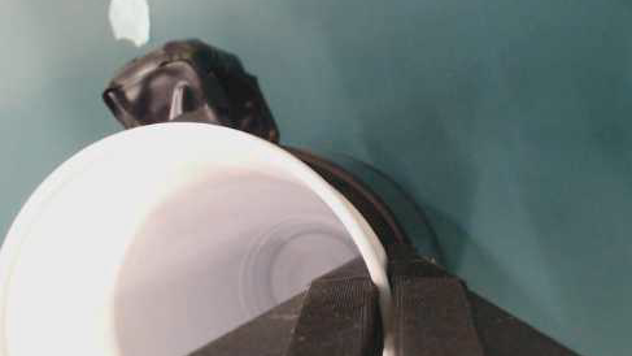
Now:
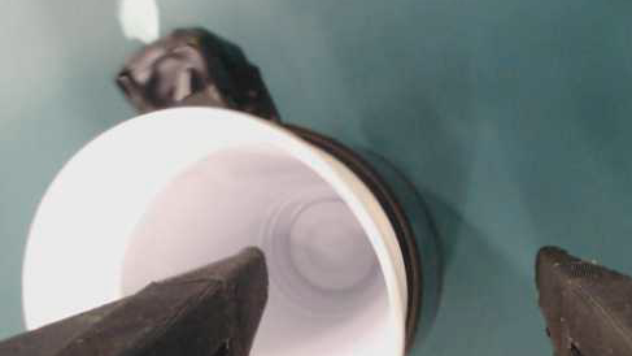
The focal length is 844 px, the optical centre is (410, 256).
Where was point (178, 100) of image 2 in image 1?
[170, 119]
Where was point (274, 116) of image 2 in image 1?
[271, 128]
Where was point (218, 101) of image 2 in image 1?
[212, 119]
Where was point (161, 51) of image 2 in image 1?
[152, 66]
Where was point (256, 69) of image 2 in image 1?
[253, 78]
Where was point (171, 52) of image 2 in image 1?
[164, 67]
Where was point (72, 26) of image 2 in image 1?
[59, 27]
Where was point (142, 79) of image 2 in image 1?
[131, 97]
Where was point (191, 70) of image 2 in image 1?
[184, 88]
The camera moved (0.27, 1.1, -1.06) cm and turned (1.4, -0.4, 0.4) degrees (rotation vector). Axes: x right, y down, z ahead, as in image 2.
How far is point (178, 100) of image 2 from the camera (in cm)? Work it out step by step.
Same point in image 1: (170, 119)
Lens distortion: small
With the camera's turn undone = (170, 119) rotated by (-1.4, 0.4, -0.4) degrees = (176, 142)
Disparity in y = 142 − 100 = 42 px
Pixels from centre = 142 − 256 = -114 px
Depth = (focal length × move down − pixels from centre × move ahead) ÷ disparity = (844 × 1.1 − (-114) × (-1.06)) ÷ 42 = (928.4 − 120.84) ÷ 42 = 807.56 ÷ 42 = 19.2 cm
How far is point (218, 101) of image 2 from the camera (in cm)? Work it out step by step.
Same point in image 1: (212, 119)
Lens distortion: small
With the camera's turn undone = (212, 119) rotated by (-1.4, 0.4, -0.4) degrees = (218, 142)
Disparity in y = 142 − 101 = 41 px
Pixels from centre = 142 − 256 = -114 px
Depth = (focal length × move down − pixels from centre × move ahead) ÷ disparity = (844 × 1.1 − (-114) × (-1.06)) ÷ 41 = (928.4 − 120.84) ÷ 41 = 807.56 ÷ 41 = 19.7 cm
